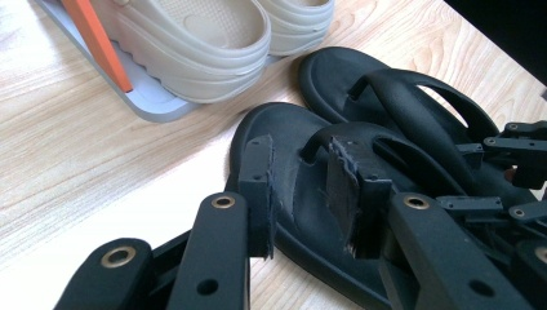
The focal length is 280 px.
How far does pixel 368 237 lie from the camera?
0.084 metres

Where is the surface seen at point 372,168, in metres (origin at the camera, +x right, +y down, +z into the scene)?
(0.029, 0.004, 0.084)

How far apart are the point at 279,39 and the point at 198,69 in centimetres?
9.0

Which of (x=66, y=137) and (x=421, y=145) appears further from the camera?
(x=421, y=145)

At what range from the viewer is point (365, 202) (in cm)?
8.0

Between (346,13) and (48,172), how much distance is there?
13.98 inches

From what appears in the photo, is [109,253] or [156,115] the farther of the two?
[156,115]

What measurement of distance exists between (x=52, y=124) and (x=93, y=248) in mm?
91

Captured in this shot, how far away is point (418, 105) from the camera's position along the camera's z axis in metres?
0.221

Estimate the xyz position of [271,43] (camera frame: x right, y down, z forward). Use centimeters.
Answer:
(-0.2, -9.9, 24.7)

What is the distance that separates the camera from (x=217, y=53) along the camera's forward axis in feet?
0.588

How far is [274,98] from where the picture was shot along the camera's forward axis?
0.849 feet

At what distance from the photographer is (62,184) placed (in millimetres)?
175

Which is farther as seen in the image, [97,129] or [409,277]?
[97,129]

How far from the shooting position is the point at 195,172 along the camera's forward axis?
20.5 cm

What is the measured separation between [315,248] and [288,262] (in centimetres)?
2.4

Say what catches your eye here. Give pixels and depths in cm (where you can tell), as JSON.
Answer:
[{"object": "clogs", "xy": [194, 45], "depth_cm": 17.7}, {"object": "sandals", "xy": [336, 142]}]

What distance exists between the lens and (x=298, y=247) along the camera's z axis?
18.3 centimetres
